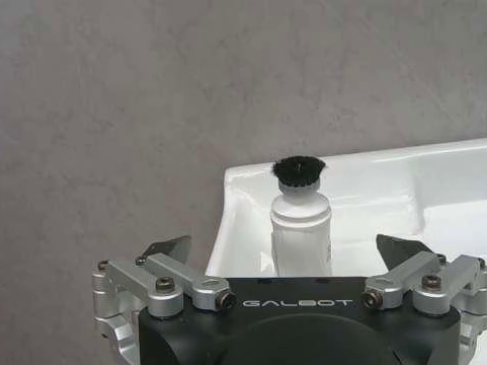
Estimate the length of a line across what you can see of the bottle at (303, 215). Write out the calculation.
Real span ≈ 3.8 cm
Edge pixels: (270, 215), (331, 215)
Span in the image = 331 − 270 = 61 px
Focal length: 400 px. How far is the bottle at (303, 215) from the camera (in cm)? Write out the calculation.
Distance from the camera = focal length × real span ÷ span in the image = 400 × 3.8 ÷ 61 = 24.9 cm
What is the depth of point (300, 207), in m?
0.240
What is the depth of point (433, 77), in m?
0.439
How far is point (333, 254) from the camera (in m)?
0.402
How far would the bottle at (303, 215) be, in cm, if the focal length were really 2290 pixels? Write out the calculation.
Distance from the camera = focal length × real span ÷ span in the image = 2290 × 3.8 ÷ 61 = 142.7 cm
